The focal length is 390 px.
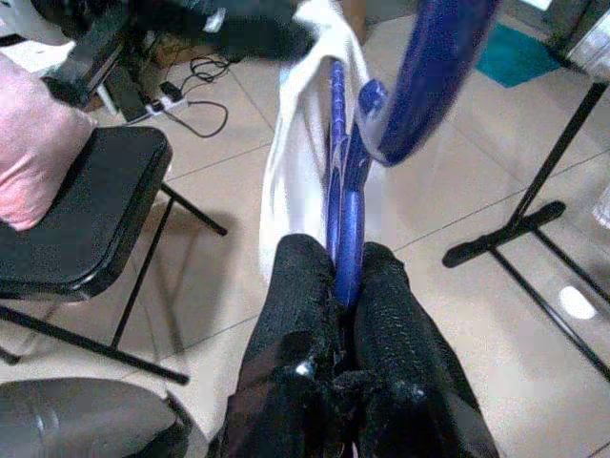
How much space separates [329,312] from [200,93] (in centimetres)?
145.0

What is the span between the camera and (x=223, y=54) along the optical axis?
0.585 feet

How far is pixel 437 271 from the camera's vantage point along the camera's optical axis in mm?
916

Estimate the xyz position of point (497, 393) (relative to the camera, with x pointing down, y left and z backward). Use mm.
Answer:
(330, -371, -755)

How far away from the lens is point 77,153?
739 mm

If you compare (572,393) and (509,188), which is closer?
(572,393)

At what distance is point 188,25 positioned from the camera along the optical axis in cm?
17.0

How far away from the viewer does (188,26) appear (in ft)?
0.56

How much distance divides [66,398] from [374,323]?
1.184ft

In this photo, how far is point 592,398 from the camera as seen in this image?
74.1cm

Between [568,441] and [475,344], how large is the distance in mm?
214

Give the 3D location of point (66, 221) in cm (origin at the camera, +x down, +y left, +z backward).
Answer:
(-0.6, 41.0, -64.7)

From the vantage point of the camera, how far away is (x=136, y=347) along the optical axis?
0.88m

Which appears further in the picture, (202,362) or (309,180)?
(202,362)

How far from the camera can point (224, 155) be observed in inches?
46.49

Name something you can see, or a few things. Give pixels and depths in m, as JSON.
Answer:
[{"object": "chair", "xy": [77, 210], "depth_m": 0.661}]

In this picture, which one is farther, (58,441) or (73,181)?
(73,181)

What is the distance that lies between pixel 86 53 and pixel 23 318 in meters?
0.65
